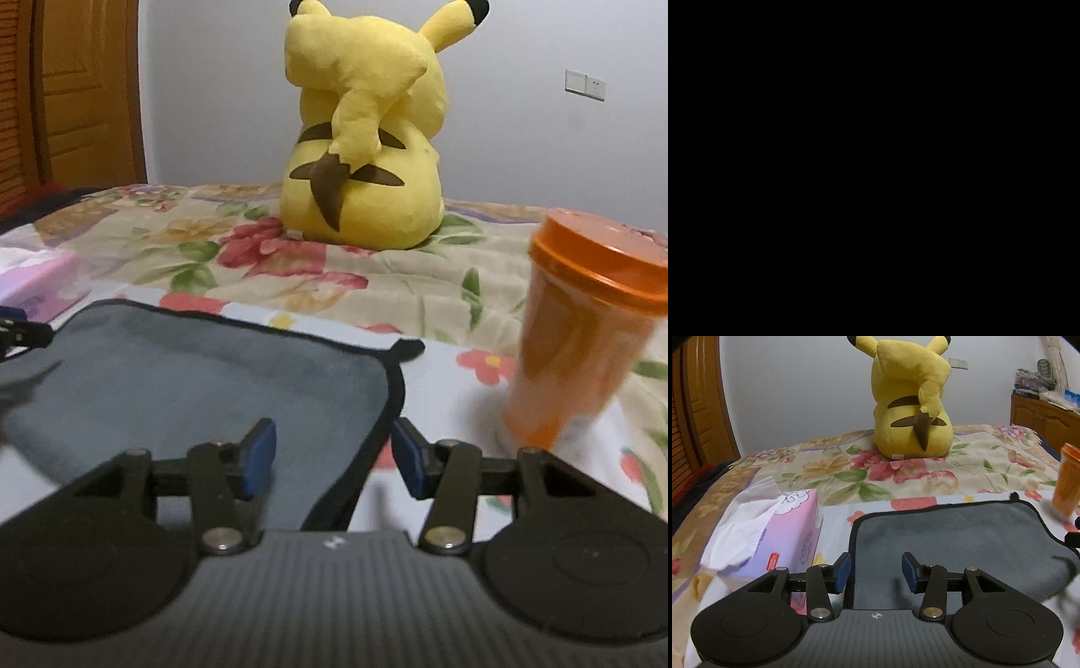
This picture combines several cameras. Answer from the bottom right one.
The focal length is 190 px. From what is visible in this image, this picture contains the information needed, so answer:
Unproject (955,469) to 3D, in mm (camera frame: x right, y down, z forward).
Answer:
(200, -114, 453)

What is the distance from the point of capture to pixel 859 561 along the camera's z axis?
205mm

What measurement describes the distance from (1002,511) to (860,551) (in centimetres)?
23.1

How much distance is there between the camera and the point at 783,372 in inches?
40.94

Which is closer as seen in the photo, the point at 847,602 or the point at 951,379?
the point at 847,602

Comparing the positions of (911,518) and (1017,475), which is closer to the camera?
(911,518)

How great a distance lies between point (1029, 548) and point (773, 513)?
12.91 inches

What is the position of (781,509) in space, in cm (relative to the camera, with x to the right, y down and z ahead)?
(-11.9, -0.5, 21.3)

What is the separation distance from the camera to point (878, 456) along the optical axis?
539 mm

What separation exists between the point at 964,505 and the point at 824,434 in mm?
1420

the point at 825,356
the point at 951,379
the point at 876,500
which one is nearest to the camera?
the point at 876,500

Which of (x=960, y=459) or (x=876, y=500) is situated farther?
(x=960, y=459)

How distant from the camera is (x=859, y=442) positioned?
0.644 meters

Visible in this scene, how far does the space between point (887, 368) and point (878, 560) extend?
0.443 m

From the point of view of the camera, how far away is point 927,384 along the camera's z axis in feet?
1.219

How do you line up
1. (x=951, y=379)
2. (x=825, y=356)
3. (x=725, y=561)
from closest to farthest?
(x=725, y=561)
(x=825, y=356)
(x=951, y=379)

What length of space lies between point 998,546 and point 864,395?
1428 mm

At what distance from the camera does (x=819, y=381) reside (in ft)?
3.756

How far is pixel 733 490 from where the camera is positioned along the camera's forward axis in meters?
0.421

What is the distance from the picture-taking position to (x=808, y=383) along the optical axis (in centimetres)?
113.8

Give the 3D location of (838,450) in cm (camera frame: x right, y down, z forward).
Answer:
(-13.7, -22.1, 62.9)

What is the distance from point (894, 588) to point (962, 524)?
0.461 ft

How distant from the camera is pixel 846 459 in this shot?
55.4cm
